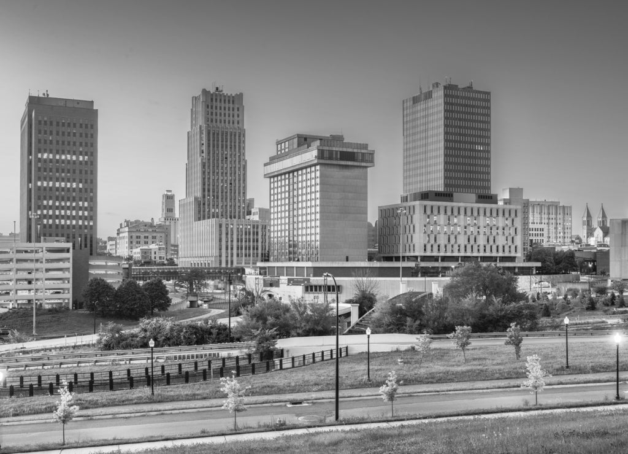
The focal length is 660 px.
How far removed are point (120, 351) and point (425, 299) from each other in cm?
3532

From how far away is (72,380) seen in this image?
4512 centimetres

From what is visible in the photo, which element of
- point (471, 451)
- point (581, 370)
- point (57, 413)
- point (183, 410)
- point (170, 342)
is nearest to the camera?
point (471, 451)

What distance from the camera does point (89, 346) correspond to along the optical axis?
69.0 meters

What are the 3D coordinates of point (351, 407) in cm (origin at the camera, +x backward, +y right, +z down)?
(-3347, 187, 907)

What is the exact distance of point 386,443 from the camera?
23672 millimetres

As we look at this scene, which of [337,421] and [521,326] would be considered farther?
[521,326]

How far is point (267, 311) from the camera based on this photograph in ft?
224

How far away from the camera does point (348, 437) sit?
82.0 ft

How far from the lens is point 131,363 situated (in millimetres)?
53188

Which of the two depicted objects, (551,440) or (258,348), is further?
(258,348)

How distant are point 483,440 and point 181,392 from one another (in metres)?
21.3

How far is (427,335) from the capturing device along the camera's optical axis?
49500 millimetres

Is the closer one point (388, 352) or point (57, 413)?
point (57, 413)

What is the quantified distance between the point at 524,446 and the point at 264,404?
1684 centimetres

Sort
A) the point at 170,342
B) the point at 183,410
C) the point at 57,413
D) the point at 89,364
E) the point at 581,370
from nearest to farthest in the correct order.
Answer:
the point at 57,413 < the point at 183,410 < the point at 581,370 < the point at 89,364 < the point at 170,342

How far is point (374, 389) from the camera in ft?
126

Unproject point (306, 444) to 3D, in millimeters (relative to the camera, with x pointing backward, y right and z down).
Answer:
(-24141, -279, 7905)

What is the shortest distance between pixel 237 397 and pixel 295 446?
22.4 feet

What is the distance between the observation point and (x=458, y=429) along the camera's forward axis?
83.0ft

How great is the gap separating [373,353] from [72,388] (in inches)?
915

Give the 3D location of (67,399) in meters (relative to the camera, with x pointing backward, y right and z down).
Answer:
(-28.97, -10.77, 7.53)

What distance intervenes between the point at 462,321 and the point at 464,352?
1924 cm
